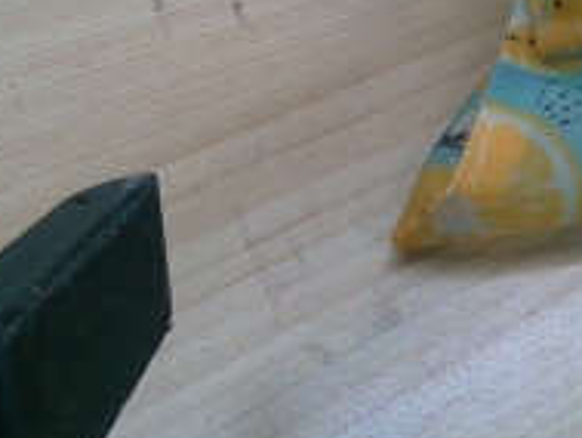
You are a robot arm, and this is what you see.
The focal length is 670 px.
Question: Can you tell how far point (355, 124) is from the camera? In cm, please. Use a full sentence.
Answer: The depth of point (355, 124) is 16.7 cm.

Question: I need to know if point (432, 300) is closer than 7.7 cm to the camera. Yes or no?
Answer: no

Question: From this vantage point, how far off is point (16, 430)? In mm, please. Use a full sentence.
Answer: Point (16, 430) sits 67 mm from the camera.

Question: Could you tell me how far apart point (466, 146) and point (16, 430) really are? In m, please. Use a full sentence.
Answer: The segment joining point (466, 146) and point (16, 430) has a length of 0.095 m.

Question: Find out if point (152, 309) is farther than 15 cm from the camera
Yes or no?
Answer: no

